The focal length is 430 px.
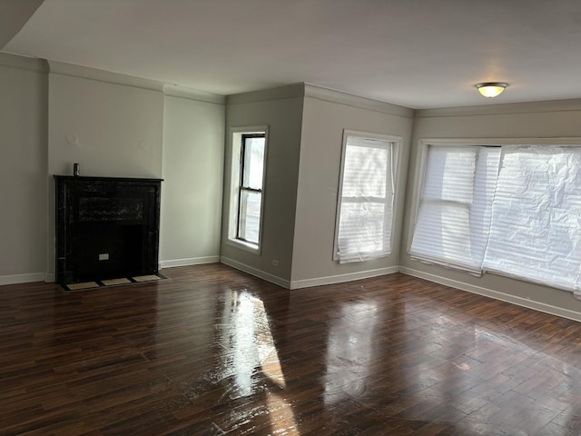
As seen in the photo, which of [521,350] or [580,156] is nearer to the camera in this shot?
[521,350]

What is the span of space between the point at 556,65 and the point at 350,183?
2822mm

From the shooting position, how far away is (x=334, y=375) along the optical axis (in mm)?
3289

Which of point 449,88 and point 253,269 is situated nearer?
point 449,88

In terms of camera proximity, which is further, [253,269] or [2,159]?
[253,269]

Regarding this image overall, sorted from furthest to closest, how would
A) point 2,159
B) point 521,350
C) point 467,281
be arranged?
point 467,281, point 2,159, point 521,350

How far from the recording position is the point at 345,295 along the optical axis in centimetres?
540

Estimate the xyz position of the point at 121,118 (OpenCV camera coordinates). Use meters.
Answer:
(-2.15, -1.26, 5.41)

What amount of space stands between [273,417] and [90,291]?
3136 mm

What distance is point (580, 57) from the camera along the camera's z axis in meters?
3.29

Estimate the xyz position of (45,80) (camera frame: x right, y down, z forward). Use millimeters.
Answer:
(-2791, -1569, 4875)

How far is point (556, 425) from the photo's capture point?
111 inches

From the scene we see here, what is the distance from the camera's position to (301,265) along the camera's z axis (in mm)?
5504

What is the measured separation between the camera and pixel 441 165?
6.32 m

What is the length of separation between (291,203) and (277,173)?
19.4 inches

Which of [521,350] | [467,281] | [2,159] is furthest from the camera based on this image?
[467,281]

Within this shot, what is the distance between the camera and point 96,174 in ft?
17.4

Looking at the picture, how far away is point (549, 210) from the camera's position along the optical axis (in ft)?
16.9

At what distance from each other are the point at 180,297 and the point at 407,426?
300 centimetres

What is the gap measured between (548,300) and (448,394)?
2876 mm

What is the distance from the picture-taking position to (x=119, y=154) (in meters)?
5.46

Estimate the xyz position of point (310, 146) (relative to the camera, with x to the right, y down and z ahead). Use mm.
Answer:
(243, -886, 5312)

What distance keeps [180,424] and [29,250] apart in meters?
3.56
